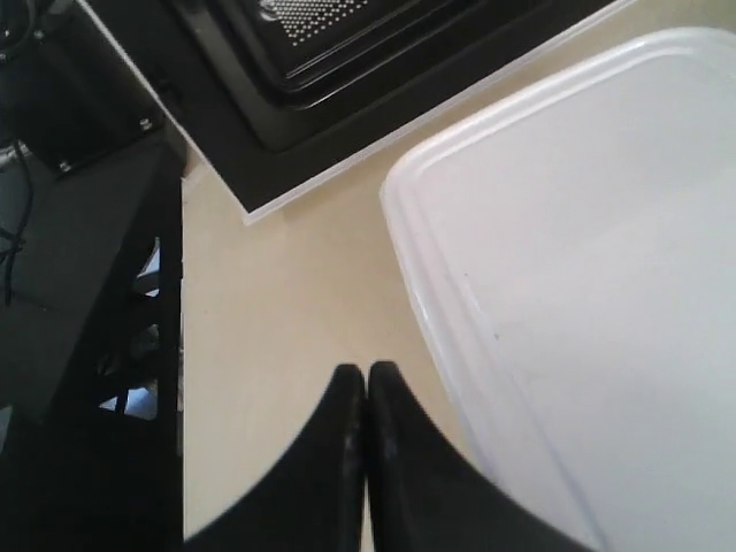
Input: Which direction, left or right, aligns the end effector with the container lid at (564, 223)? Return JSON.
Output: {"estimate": "right"}
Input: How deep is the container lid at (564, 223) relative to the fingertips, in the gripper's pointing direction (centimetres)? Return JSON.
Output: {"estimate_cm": 13.0}
